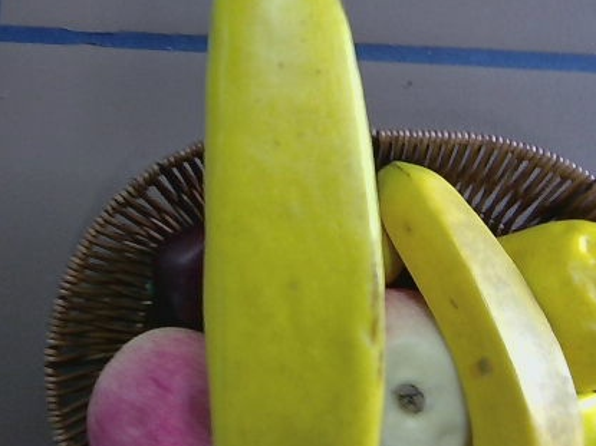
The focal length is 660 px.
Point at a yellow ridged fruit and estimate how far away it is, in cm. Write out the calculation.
Position in the image: (293, 306)
Endpoints: (206, 215), (378, 215)
Size in the image = 378 - 206 = 172 px
True size ≈ 3.6 cm
Distance from the camera = focal length × true size / size in the image = 660 × 3.6 / 172 = 13.8 cm
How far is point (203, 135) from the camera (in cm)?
37.5
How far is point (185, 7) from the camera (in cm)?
38.2
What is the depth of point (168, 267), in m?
0.317
